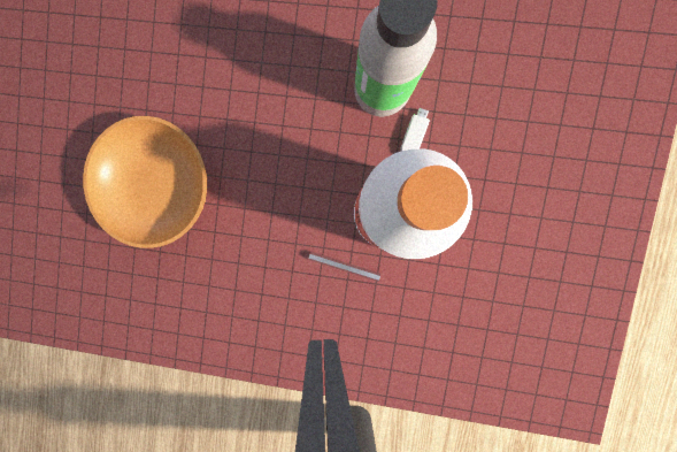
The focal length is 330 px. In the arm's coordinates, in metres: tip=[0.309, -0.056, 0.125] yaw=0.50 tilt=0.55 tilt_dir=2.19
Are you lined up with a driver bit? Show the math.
Driver bit: at (344, 266)
Going straight down, the gripper lands at: (332, 276)
Gap right in the image: about 0.011 m
Gap up in the image: about 0.009 m
Image right, in the arm's axes = (cos(yaw), sin(yaw)) = (cos(0.50), sin(0.50)) = (0.878, 0.479)
Image up, in the arm's axes = (-sin(yaw), cos(yaw)) = (-0.479, 0.878)
Move = gap right * image right + gap up * image up = 0.011 * (0.878, 0.479) + 0.009 * (-0.479, 0.878) = (0.005, 0.013) m
New position = tip + move = (0.309, -0.056) + (0.005, 0.013) = (0.314, -0.043) m
Length of the move = sqrt(0.005^2 + 0.013^2) = 0.014 m
Lined up (within 0.02 m)? 0.014 < 0.02, so yes
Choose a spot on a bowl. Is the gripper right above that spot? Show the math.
Bowl: at (145, 182)
Going straight down, the gripper lands at: (332, 276)
Gap right in the image: about -0.166 m
Gap up in the image: about 0.088 m
Image right, in the arm's axes = (cos(yaw), sin(yaw)) = (cos(0.50), sin(0.50)) = (0.878, 0.479)
Image up, in the arm's axes = (-sin(yaw), cos(yaw)) = (-0.479, 0.878)
Move = gap right * image right + gap up * image up = -0.166 * (0.878, 0.479) + 0.088 * (-0.479, 0.878) = (-0.188, -0.002) m
New position = tip + move = (0.309, -0.056) + (-0.188, -0.002) = (0.121, -0.058) m
Length of the move = sqrt((-0.188)^2 + (-0.002)^2) = 0.188 m
Lined up (within 0.02 m)? 0.188 >= 0.02, so no
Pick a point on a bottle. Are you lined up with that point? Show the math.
Bottle: at (416, 201)
Going straight down, the gripper lands at: (332, 276)
Gap right in the image: about 0.044 m
Gap up in the image: about 0.053 m
Image right, in the arm's axes = (cos(yaw), sin(yaw)) = (cos(0.50), sin(0.50)) = (0.878, 0.479)
Image up, in the arm's axes = (-sin(yaw), cos(yaw)) = (-0.479, 0.878)
Move = gap right * image right + gap up * image up = 0.044 * (0.878, 0.479) + 0.053 * (-0.479, 0.878) = (0.013, 0.068) m
New position = tip + move = (0.309, -0.056) + (0.013, 0.068) = (0.322, 0.012) m
Length of the move = sqrt(0.013^2 + 0.068^2) = 0.069 m
Lined up (within 0.02 m)? 0.069 >= 0.02, so no
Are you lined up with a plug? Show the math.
Plug: at (415, 130)
Going straight down, the gripper lands at: (332, 276)
Gap right in the image: about 0.071 m
Gap up in the image: about 0.119 m
Image right, in the arm's axes = (cos(yaw), sin(yaw)) = (cos(0.50), sin(0.50)) = (0.878, 0.479)
Image up, in the arm's axes = (-sin(yaw), cos(yaw)) = (-0.479, 0.878)
Move = gap right * image right + gap up * image up = 0.071 * (0.878, 0.479) + 0.119 * (-0.479, 0.878) = (0.005, 0.138) m
New position = tip + move = (0.309, -0.056) + (0.005, 0.138) = (0.314, 0.082) m
Length of the move = sqrt(0.005^2 + 0.138^2) = 0.138 m
Lined up (within 0.02 m)? 0.138 >= 0.02, so no
